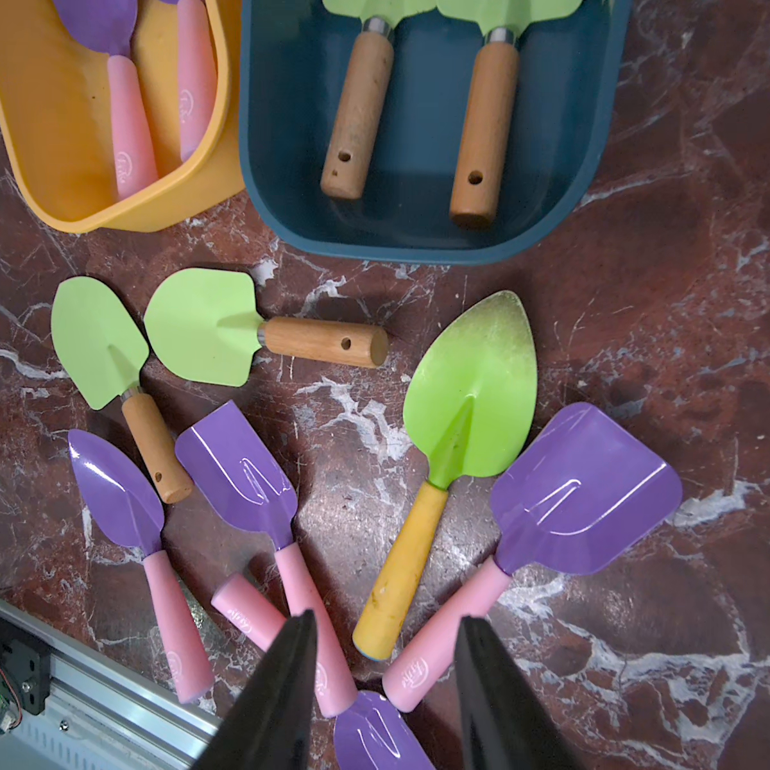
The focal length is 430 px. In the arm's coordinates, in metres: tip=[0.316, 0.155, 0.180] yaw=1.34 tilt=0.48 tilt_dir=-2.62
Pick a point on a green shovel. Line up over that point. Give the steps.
Green shovel: pixel (468, 412)
Where the gripper would land: (483, 447)
Offset right in the image ≈ -0.009 m
Offset up in the image ≈ 0.018 m
Image right, in the arm's axes = (cos(yaw), sin(yaw)) = (cos(1.34), sin(1.34)) = (0.229, 0.973)
Image up, in the arm's axes = (-sin(yaw), cos(yaw)) = (-0.973, 0.229)
Move = offset right × image right + offset up × image up = -0.009 × (0.229, 0.973) + 0.018 × (-0.973, 0.229) = (-0.020, -0.005) m
Goal = tip + move = (0.316, 0.155) + (-0.020, -0.005) = (0.296, 0.150) m
Distance to move = √((-0.020)² + (-0.005)²) = 0.021 m
Lined up before moving (within 0.02 m)? 0.021 ≥ 0.02, so no
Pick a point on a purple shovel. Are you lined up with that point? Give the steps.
Purple shovel: pixel (117, 493)
Where the gripper would land: (483, 447)
Offset right in the image ≈ -0.288 m
Offset up in the image ≈ -0.060 m
Image right, in the arm's axes = (cos(yaw), sin(yaw)) = (cos(1.34), sin(1.34)) = (0.229, 0.973)
Image up, in the arm's axes = (-sin(yaw), cos(yaw)) = (-0.973, 0.229)
Move = offset right × image right + offset up × image up = -0.288 × (0.229, 0.973) + (-0.060) × (-0.973, 0.229) = (-0.008, -0.294) m
Goal = tip + move = (0.316, 0.155) + (-0.008, -0.294) = (0.308, -0.139) m
Distance to move = √((-0.008)² + (-0.294)²) = 0.294 m
Lined up (within 0.02 m)? 0.294 ≥ 0.02, so no
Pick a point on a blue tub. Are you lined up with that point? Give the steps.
Blue tub: pixel (395, 226)
Where the gripper would land: (483, 447)
Offset right in the image ≈ -0.055 m
Offset up in the image ≈ 0.120 m
Image right, in the arm's axes = (cos(yaw), sin(yaw)) = (cos(1.34), sin(1.34)) = (0.229, 0.973)
Image up, in the arm's axes = (-sin(yaw), cos(yaw)) = (-0.973, 0.229)
Move = offset right × image right + offset up × image up = -0.055 × (0.229, 0.973) + 0.120 × (-0.973, 0.229) = (-0.129, -0.026) m
Goal = tip + move = (0.316, 0.155) + (-0.129, -0.026) = (0.187, 0.129) m
Distance to move = √((-0.129)² + (-0.026)²) = 0.132 m
Lined up (within 0.02 m)? 0.132 ≥ 0.02, so no
